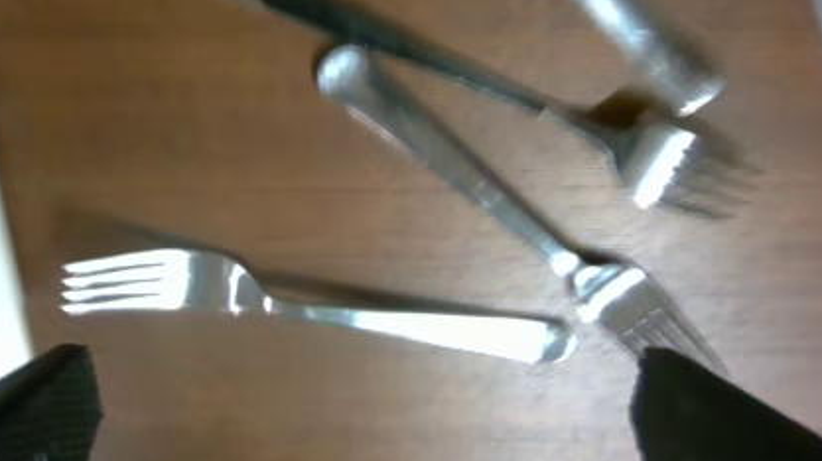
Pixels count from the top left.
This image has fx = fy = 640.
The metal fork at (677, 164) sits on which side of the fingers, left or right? Right.
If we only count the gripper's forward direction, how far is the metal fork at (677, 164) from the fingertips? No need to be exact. 0.13 m.
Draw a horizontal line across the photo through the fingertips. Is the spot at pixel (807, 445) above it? No.
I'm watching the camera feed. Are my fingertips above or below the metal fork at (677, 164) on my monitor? Below.
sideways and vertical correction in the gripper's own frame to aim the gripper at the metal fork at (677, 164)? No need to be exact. 0.11 m to the right, then 0.03 m down.
